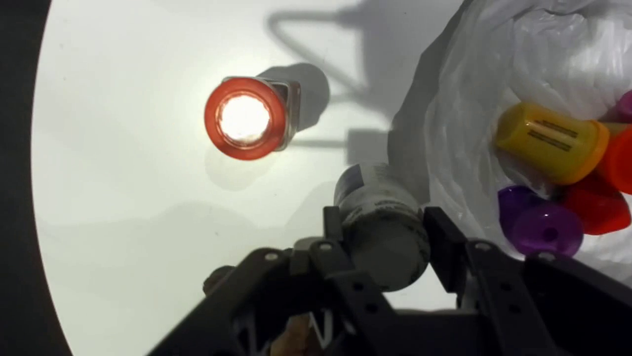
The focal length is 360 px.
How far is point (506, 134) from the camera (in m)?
0.268
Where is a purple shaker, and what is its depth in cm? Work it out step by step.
Pixel: (540, 225)
Edge pixels: (521, 253), (549, 201)
Size in pixels = √((549 - 521)² + (253 - 201)²) = 59 px
Physical size ≈ 4.2 cm
Distance from the camera = focal length · physical size / size in pixels = 360 · 4.2 / 59 = 25.6 cm
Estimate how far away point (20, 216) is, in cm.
33.0
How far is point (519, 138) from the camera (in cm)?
25.9
